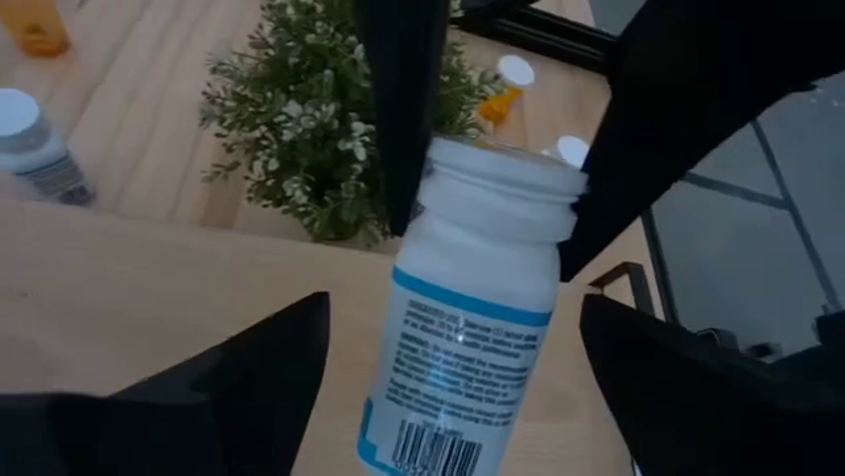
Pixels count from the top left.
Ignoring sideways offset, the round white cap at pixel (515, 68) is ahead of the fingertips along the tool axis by 16.6 inches.
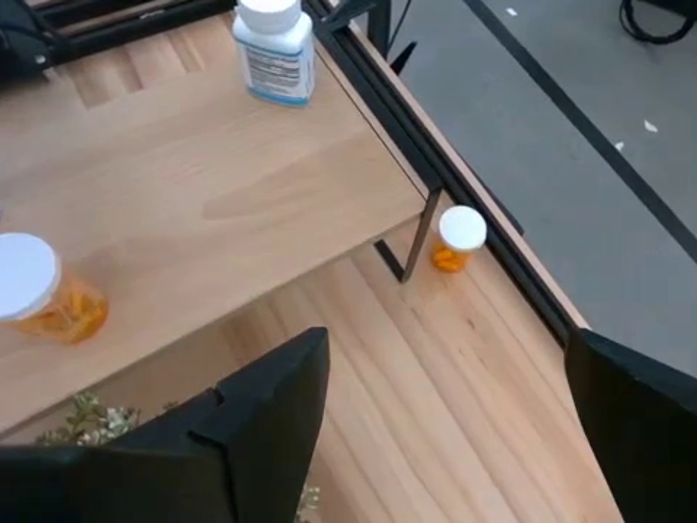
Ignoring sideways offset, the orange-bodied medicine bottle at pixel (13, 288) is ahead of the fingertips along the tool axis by 4.4 inches.
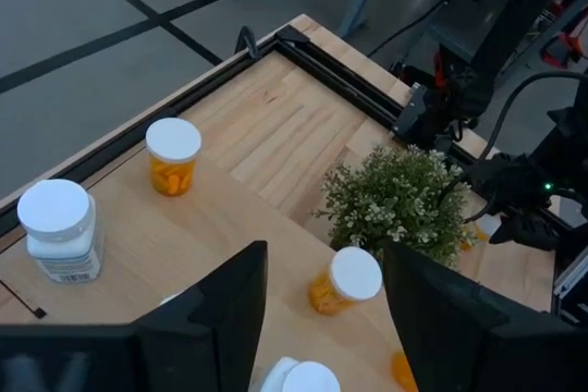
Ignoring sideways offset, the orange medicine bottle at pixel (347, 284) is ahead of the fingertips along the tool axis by 5.7 inches.
